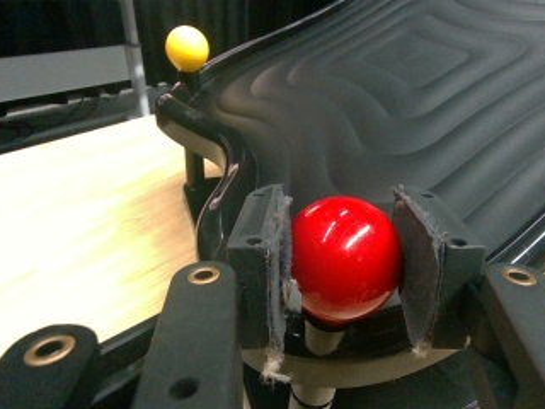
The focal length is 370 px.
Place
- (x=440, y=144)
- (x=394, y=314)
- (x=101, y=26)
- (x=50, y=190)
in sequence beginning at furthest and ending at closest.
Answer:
(x=101, y=26)
(x=50, y=190)
(x=440, y=144)
(x=394, y=314)

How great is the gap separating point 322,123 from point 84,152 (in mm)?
311

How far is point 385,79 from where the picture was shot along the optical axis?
0.23 m

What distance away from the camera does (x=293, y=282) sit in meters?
0.09

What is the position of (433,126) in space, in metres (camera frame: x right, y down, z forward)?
(0.087, -0.042, 0.192)

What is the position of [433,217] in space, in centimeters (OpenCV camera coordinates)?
(3.8, 0.3, 8.4)

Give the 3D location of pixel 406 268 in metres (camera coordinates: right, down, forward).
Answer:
(0.034, 0.016, 0.092)

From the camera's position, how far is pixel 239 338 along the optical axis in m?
0.07

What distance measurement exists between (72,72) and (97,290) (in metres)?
1.61

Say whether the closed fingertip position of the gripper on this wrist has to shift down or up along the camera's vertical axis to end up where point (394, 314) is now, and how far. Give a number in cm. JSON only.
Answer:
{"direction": "down", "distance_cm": 3.5}

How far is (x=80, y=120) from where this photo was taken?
190.1 cm

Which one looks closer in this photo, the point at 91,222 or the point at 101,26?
the point at 91,222

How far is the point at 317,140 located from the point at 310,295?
0.14 m

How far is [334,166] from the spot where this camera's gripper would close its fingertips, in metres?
0.09

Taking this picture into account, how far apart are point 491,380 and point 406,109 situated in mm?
175

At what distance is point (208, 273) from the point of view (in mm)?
76

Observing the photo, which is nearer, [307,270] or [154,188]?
[307,270]

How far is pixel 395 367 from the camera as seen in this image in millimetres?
128

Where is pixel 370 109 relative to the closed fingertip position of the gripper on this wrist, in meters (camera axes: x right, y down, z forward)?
(0.039, -0.059, 0.106)

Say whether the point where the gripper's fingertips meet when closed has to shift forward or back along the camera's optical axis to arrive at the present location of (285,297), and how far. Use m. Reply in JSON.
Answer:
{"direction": "back", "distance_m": 0.023}

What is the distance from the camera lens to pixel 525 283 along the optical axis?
65 mm

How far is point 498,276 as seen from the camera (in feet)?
0.22

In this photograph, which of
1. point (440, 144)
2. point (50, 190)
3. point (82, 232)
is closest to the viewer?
point (440, 144)

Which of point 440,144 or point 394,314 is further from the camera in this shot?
point 440,144

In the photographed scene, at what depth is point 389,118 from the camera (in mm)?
206

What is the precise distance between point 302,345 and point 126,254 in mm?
205
